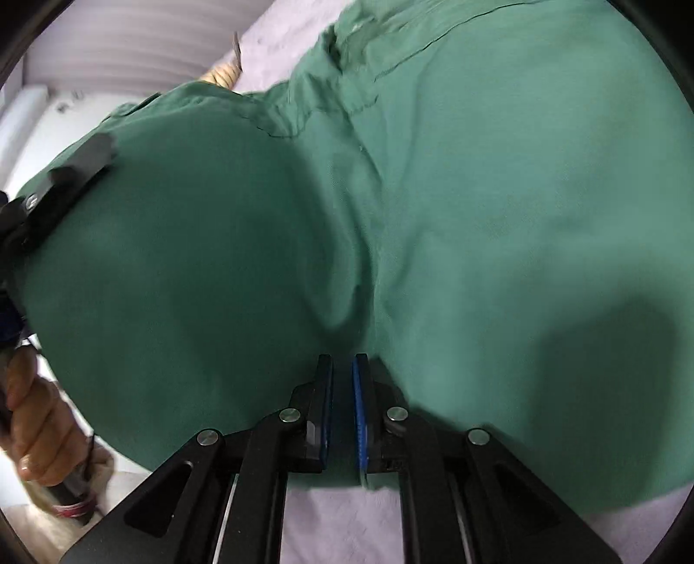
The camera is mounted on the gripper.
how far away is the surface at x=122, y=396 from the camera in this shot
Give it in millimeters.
Maybe 71 millimeters.
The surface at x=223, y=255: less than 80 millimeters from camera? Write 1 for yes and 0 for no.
0
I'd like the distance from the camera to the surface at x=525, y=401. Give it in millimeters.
62 millimeters from the camera.
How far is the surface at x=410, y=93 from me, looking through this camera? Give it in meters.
It's about 0.094 meters away.
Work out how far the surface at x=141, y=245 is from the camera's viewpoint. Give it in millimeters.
About 83 millimeters from the camera.
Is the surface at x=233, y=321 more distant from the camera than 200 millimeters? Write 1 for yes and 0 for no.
0
